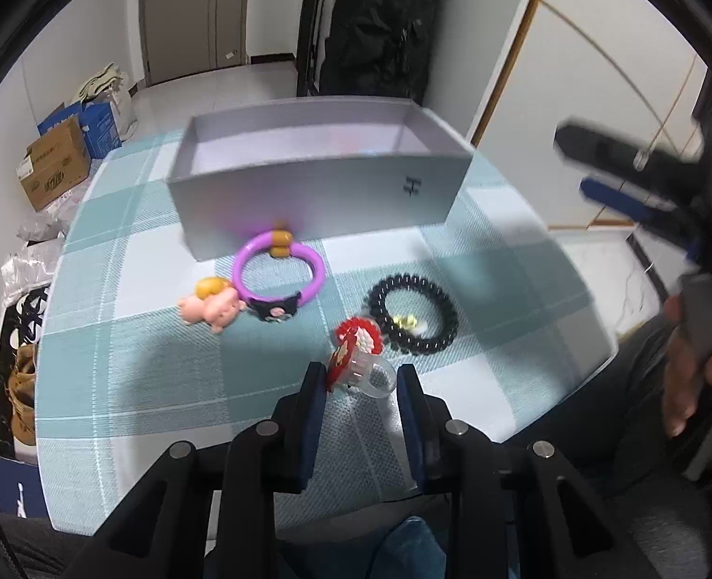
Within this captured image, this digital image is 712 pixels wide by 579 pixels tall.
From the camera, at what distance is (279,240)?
16.3cm

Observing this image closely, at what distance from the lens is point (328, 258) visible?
178 mm

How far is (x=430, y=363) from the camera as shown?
0.481 ft

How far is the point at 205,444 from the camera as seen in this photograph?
10.7cm

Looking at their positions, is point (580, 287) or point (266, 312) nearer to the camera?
point (266, 312)

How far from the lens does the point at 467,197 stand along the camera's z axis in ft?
0.783

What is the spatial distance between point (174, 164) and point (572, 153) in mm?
187

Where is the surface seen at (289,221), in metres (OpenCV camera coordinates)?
(-0.039, -0.040, 0.164)

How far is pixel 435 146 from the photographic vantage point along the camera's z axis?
0.196m

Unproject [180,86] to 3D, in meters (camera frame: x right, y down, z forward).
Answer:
(-1.233, -1.446, 1.398)

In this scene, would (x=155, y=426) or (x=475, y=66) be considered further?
(x=475, y=66)

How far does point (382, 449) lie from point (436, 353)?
59mm

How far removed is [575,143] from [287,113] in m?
0.192

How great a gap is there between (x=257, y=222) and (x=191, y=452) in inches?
4.98

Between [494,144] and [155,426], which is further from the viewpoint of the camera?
[494,144]

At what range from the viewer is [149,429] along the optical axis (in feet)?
0.342

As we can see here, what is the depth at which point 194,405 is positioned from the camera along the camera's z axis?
0.117 m
